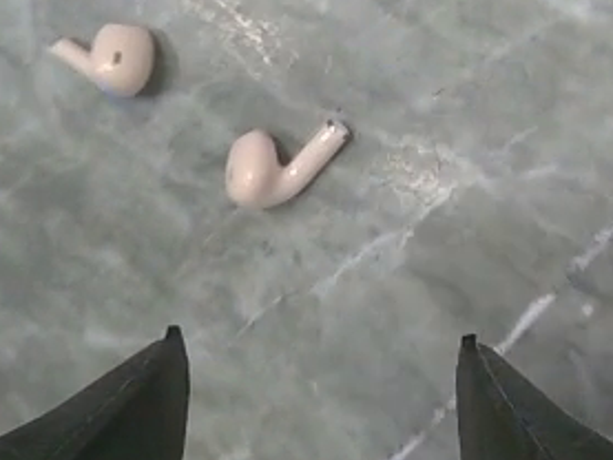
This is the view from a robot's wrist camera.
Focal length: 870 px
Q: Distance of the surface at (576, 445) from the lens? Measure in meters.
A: I'd estimate 0.096m.
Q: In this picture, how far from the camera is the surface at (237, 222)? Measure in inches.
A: Roughly 8.8in.
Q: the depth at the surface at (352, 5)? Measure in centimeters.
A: I'd say 20.1cm.
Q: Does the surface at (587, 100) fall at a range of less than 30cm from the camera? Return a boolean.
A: True
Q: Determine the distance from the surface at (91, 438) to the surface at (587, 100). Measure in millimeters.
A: About 129mm, straight-line.
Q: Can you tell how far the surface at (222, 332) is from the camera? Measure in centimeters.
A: I'd say 23.1cm.
